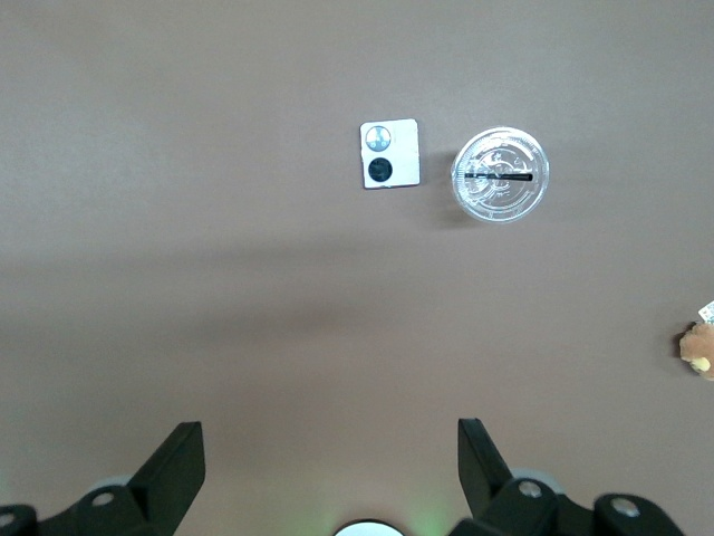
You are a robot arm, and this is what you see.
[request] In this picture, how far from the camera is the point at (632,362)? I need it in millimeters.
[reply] 618mm
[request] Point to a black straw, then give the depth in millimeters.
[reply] (499,176), 442mm
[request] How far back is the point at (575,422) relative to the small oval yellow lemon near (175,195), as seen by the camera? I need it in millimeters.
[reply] Not visible
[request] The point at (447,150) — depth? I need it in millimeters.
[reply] 572mm
